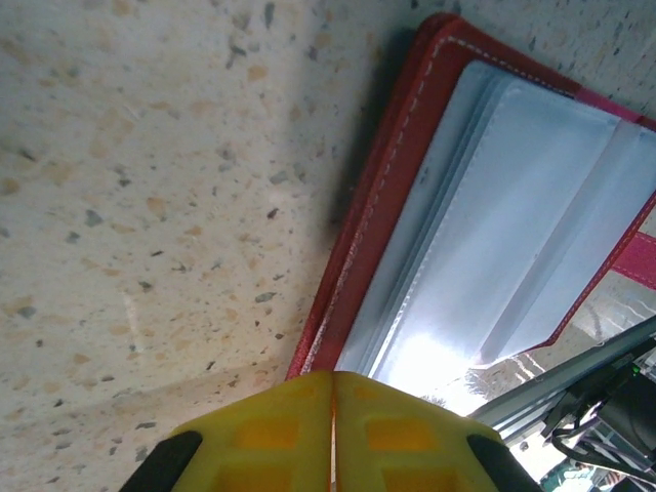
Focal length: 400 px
Compared with the spot at pixel (492, 290), is the spot at pixel (293, 399) closer to the camera? Return a boolean.
true

Could you estimate how far the spot at pixel (492, 408) is from the camera? Report lengths in centimetres.
It's 25.9 centimetres away.

The spot at pixel (596, 187) is it farther from camera than the spot at pixel (52, 131)? Return a boolean.
true

Range to the spot at pixel (612, 111)? Report lengths in centimetres.
Looks like 11.0 centimetres.

Range to the spot at pixel (446, 416)? Report lengths in centimetres.
Looks like 6.8 centimetres.

